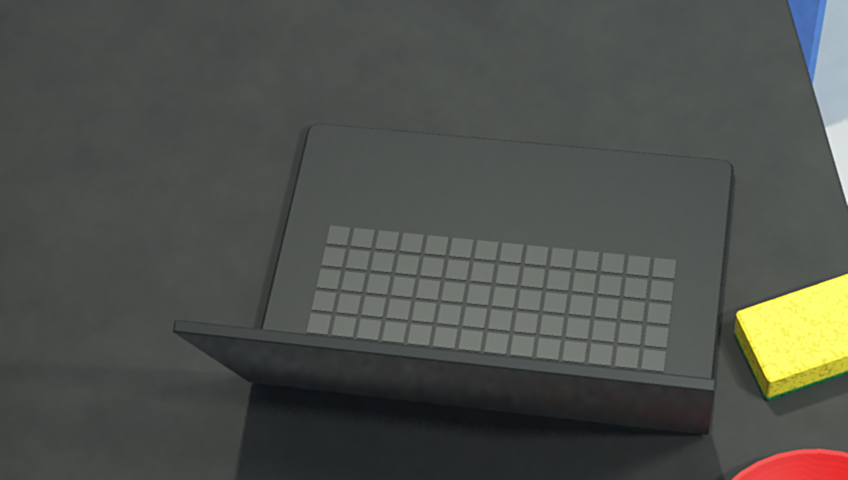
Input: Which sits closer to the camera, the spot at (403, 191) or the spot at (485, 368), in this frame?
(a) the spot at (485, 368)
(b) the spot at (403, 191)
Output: a
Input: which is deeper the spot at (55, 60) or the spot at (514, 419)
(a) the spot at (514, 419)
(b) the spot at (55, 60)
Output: b
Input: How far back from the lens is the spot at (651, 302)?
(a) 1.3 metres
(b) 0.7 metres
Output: a
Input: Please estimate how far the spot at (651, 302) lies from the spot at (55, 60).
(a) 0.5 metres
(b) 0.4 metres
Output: a
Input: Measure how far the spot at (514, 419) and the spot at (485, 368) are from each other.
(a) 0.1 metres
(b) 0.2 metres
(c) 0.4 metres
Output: b
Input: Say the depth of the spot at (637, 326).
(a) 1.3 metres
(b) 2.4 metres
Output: a
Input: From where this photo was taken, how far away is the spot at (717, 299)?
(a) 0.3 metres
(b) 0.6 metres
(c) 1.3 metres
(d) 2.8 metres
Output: c
